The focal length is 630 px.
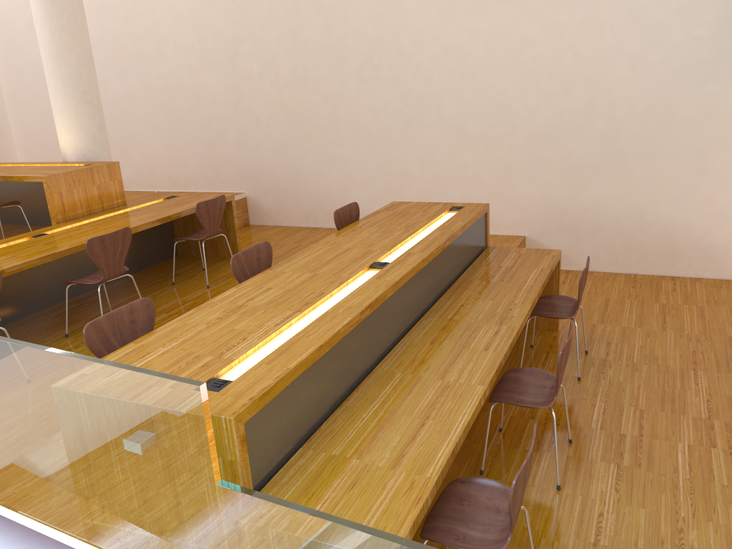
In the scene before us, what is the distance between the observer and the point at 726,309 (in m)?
4.81

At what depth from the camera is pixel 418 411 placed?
97.7 inches

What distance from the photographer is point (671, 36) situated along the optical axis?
16.6 ft

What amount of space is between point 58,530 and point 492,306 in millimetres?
2314

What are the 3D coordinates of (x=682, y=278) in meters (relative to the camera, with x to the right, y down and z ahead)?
(2.76, 0.03, 5.53)

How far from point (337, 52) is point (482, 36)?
1.46 metres

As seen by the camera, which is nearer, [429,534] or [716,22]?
[429,534]

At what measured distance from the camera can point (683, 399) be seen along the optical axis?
11.8 ft

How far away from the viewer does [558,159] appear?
18.7 ft

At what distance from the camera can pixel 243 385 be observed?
2.11 m

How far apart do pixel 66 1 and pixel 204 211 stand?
2283mm

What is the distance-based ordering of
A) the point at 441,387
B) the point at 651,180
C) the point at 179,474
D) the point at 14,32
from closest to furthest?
the point at 179,474
the point at 441,387
the point at 651,180
the point at 14,32

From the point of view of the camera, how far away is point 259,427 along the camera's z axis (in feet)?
6.77

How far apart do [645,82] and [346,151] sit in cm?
286

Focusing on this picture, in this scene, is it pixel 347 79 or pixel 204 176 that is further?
pixel 204 176

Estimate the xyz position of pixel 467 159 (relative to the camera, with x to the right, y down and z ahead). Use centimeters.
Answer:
(97, -110, 606)

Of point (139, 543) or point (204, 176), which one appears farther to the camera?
point (204, 176)

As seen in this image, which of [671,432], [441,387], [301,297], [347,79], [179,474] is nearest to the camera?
[179,474]

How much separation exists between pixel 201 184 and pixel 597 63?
4477 millimetres

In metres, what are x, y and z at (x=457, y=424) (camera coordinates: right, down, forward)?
(0.34, 0.56, 2.37)

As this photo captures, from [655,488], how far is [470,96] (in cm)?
399

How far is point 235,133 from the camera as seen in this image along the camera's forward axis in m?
7.04

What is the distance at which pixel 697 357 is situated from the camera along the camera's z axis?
4.09m
